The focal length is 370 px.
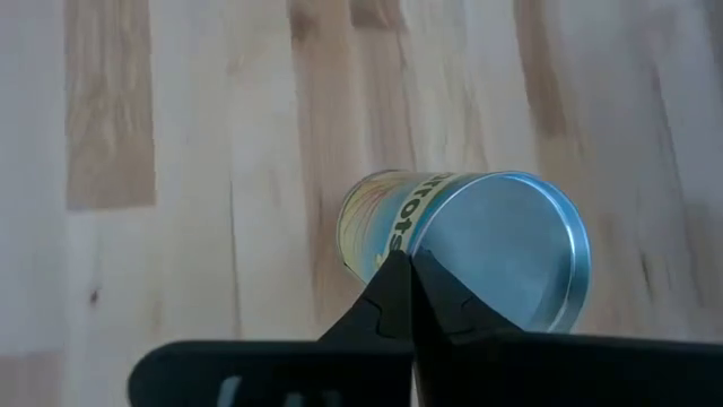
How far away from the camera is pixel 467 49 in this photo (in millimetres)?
284

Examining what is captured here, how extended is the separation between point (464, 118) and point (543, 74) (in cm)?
8.4

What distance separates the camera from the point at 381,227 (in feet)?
0.480

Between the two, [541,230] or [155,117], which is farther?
[155,117]

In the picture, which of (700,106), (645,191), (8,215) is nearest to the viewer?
(8,215)

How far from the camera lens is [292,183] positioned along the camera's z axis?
0.786 ft

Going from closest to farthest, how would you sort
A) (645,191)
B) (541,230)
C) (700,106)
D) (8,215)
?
(541,230)
(8,215)
(645,191)
(700,106)

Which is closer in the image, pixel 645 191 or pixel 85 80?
pixel 85 80

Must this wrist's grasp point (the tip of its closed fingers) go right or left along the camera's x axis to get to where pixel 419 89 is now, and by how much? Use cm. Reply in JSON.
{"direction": "right", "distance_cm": 3.0}

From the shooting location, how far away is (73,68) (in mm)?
224

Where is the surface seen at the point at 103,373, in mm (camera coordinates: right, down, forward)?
(-145, 93, 201)

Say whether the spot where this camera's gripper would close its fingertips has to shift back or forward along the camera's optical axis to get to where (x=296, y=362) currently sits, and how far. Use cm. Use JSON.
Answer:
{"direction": "back", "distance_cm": 7.4}

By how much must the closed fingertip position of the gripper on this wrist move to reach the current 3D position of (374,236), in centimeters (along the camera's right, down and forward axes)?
(-0.6, -0.6, 4.2)

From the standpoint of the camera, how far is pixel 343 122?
0.254 meters

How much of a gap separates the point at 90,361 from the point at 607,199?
14.37 inches

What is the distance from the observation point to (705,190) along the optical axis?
30.8 cm

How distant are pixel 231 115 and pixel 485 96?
186 millimetres

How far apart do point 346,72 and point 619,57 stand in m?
0.242

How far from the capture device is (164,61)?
0.235 metres

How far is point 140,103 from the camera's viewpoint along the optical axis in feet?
0.749

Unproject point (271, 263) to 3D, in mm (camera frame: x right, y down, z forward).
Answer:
(-58, 36, 229)

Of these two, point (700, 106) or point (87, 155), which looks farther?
point (700, 106)

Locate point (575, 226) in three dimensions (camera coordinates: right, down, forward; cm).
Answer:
(7.4, 0.7, 12.8)

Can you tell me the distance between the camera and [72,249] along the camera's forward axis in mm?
208

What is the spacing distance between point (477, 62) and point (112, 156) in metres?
0.261

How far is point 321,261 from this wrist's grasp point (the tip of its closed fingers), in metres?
0.133

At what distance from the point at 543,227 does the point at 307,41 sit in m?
0.207
